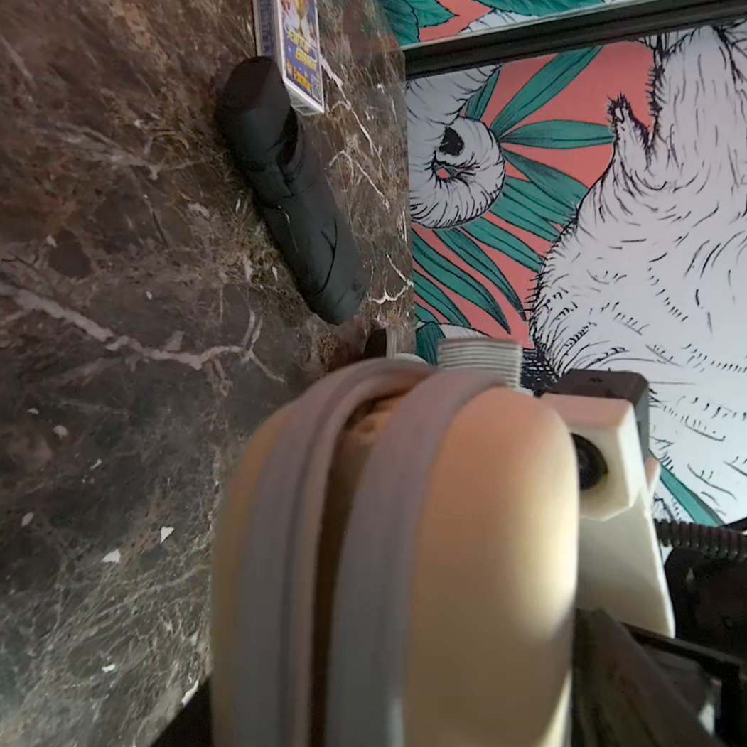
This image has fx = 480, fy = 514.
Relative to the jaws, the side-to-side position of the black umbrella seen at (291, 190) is 7.8 centimeters left.
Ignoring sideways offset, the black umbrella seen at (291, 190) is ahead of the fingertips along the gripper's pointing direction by 23.0 centimeters.
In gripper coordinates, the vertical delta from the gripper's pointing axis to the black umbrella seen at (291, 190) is 4.4 centimeters up.
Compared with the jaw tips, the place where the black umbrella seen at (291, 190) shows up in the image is higher.
